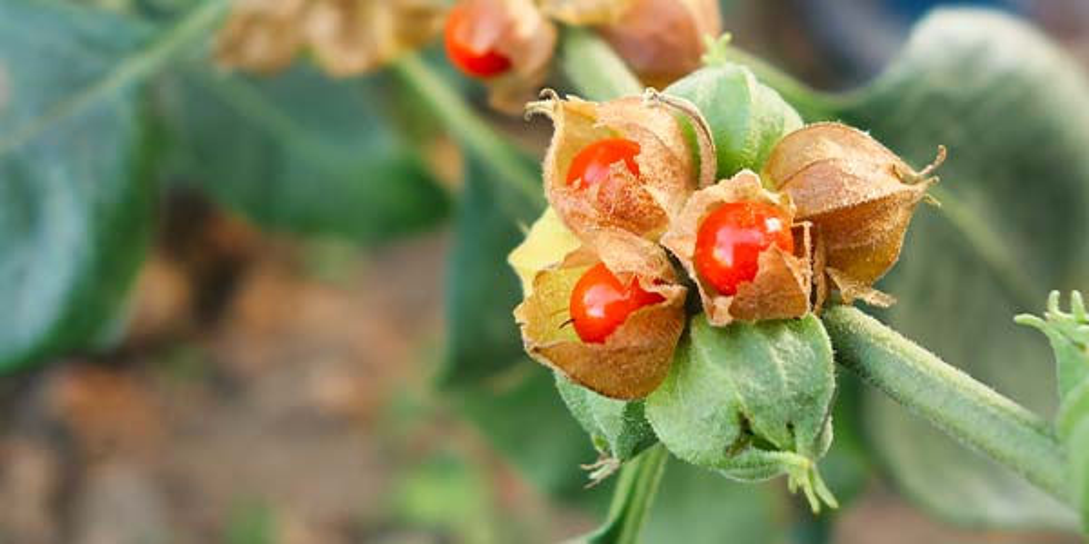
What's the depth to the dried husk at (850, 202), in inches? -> 7.8
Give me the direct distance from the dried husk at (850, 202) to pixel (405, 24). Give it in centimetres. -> 10.3
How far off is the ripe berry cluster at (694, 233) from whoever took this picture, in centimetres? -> 19.4
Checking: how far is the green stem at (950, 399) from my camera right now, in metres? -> 0.185
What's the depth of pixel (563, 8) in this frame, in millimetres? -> 246
